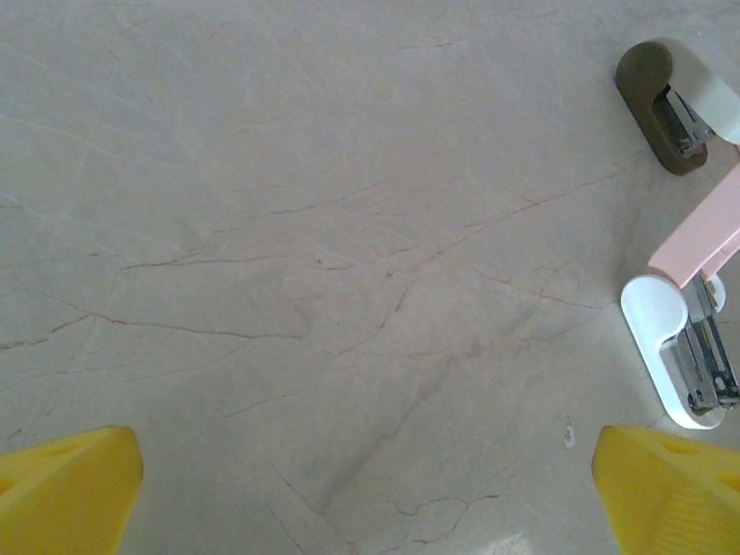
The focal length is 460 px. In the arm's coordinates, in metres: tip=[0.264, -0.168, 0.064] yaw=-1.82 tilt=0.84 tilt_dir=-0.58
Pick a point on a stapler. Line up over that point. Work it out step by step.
Stapler: at (682, 337)
Going straight down, the gripper lands at: (311, 446)
Gap right in the image ~ 0.141 m
Gap up in the image ~ 0.039 m
Image right, in the arm's axes = (cos(yaw), sin(yaw)) = (cos(-1.82), sin(-1.82)) = (-0.247, -0.969)
Image up, in the arm's axes = (-sin(yaw), cos(yaw)) = (0.969, -0.247)
Move = gap right * image right + gap up * image up = 0.141 * (-0.247, -0.969) + 0.039 * (0.969, -0.247) = (0.003, -0.146) m
Goal = tip + move = (0.264, -0.168) + (0.003, -0.146) = (0.267, -0.314) m
Distance to move = sqrt(0.003**2 + (-0.146)**2) = 0.146 m
Lined up to begin with (within 0.02 m)? 0.146 >= 0.02, so no
